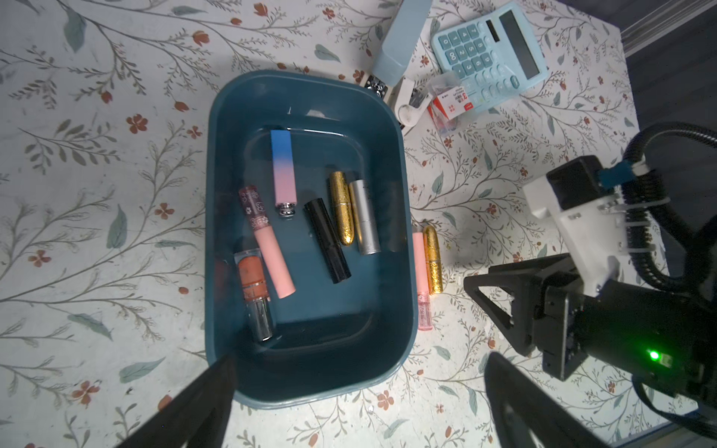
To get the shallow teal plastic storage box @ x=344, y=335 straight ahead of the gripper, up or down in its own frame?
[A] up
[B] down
[B]
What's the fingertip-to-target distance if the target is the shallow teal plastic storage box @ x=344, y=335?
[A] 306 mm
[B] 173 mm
[B]
